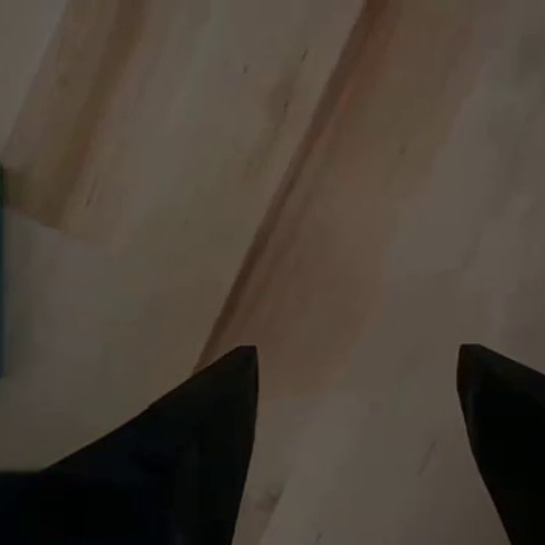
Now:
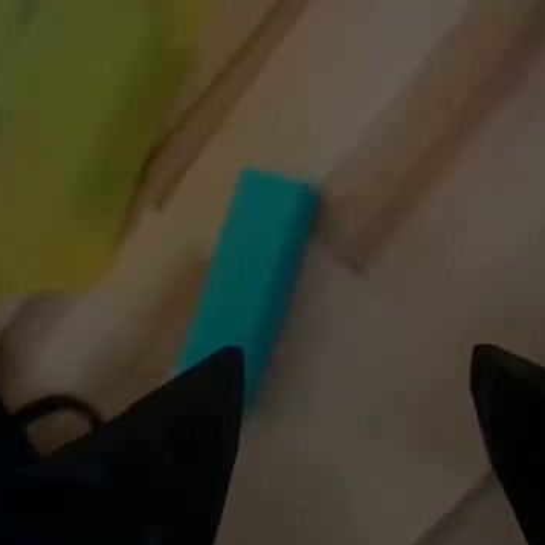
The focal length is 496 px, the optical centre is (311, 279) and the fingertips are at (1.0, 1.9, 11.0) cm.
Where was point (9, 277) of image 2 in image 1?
out of view
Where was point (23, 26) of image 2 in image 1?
out of view
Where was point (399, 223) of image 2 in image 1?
[79, 171]
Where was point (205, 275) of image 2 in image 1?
out of view
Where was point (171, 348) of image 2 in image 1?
out of view
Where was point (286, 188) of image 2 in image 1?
out of view
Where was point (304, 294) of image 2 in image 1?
[15, 258]
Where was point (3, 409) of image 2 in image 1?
out of view
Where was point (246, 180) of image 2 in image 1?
out of view
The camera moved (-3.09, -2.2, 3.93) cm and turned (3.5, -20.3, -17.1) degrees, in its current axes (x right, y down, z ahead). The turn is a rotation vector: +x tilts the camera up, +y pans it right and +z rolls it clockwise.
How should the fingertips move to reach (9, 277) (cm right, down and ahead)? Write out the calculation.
Match in image 1: out of view, so can't triangulate
Depth ≈ 15.0 cm
Right of the camera = (x - centre x) × depth / focal length = (9 - 311) × 15.0 / 496 = -9.1 cm
Down from the camera = (y - centre y) × depth / focal length = (277 - 279) × 15.0 / 496 = -0.1 cm
From the fingertips = (right, down, depth) - fingertips = (-9.1, -0.1, 15.0) - (1.0, 1.9, 11.0) = (-10.1, -2.0, 4.0) cm
Between the fingers? no
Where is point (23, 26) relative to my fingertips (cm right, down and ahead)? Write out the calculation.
Match in image 1: out of view, so can't triangulate
Depth ≈ 18.8 cm
Right of the camera ≈ -11.1 cm
Down from the camera ≈ -9.7 cm
From the fingertips = (right, down, depth) - fingertips = (-11.1, -9.7, 18.8) - (1.0, 1.9, 11.0) = (-12.1, -11.6, 7.8) cm
Between the fingers? no
